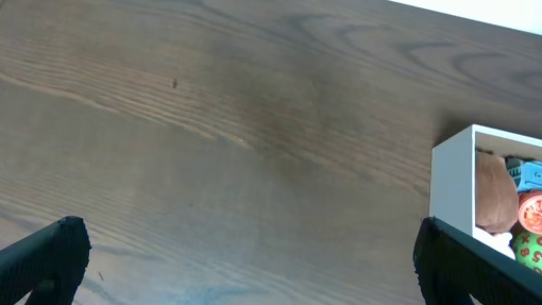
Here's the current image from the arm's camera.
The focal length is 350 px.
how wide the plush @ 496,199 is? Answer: Roughly 5 centimetres
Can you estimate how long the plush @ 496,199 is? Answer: Roughly 9 centimetres
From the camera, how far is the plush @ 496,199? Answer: Roughly 42 centimetres
